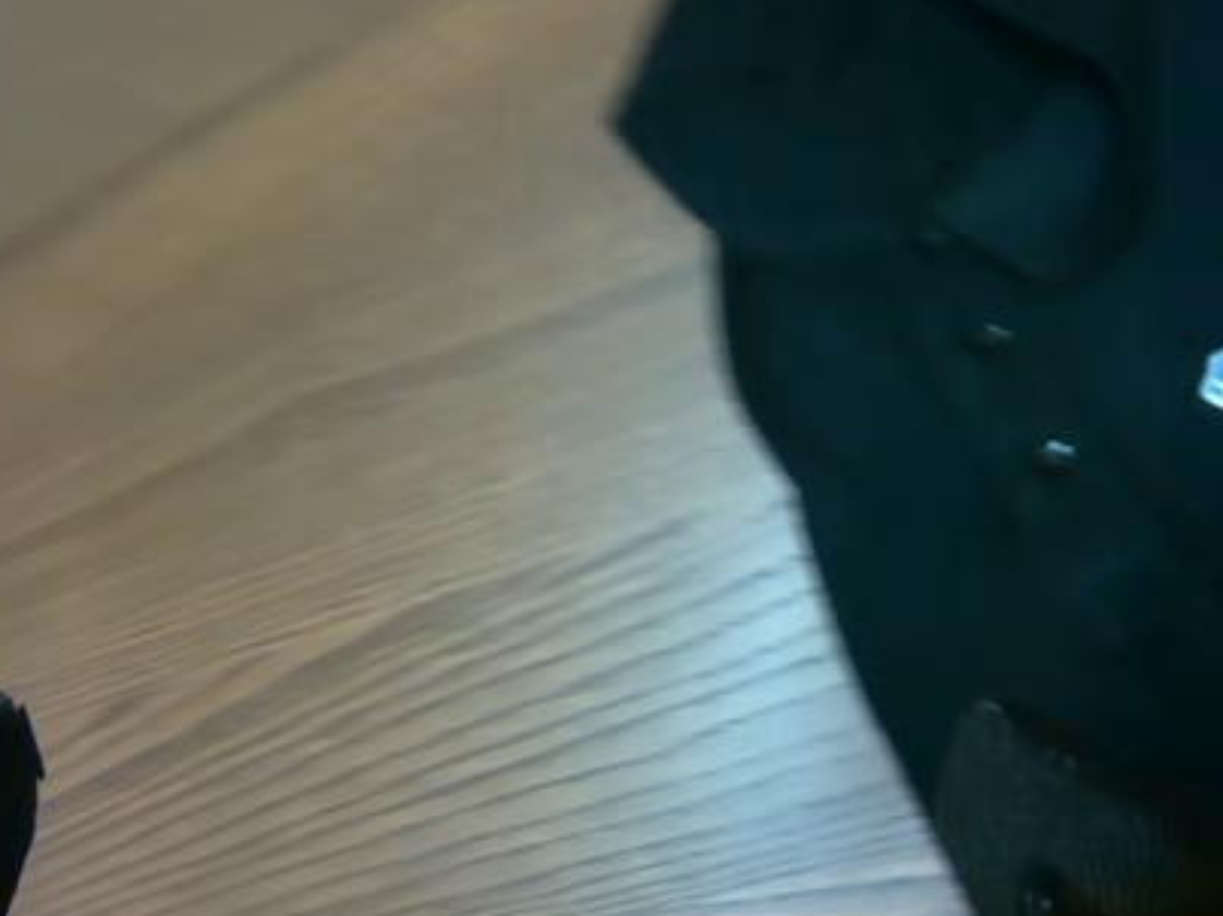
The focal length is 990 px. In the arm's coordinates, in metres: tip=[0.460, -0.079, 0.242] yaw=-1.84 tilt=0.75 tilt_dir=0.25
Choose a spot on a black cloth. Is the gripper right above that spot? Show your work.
Black cloth: pixel (1048, 116)
Going straight down, the gripper lands at: (819, 644)
Gap right in the picture ≈ 0.078 m
Gap up in the picture ≈ 0.156 m
Picture right, in the arm's axes = (cos(yaw), sin(yaw)) = (cos(-1.84), sin(-1.84)) = (-0.266, -0.964)
Picture up, in the arm's axes = (-sin(yaw), cos(yaw)) = (0.964, -0.266)
Move = gap right * picture right + gap up * picture up = 0.078 * (-0.266, -0.964) + 0.156 * (0.964, -0.266) = (0.130, -0.117) m
Target = tip + move = (0.460, -0.079) + (0.130, -0.117) = (0.590, -0.196) m
Distance to move = sqrt(0.130^2 + (-0.117)^2) = 0.175 m
Lined up (within 0.02 m)? 0.175 >= 0.02, so no
